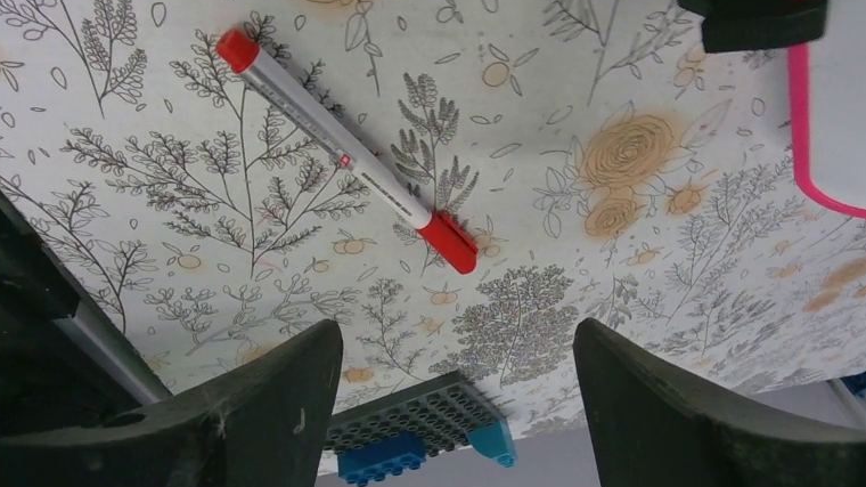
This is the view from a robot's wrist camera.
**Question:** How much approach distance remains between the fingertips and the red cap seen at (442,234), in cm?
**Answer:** 7 cm

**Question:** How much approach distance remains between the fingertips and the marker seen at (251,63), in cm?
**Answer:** 5 cm

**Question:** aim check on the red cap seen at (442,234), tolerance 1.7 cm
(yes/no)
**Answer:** no

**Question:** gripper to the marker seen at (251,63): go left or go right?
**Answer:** left

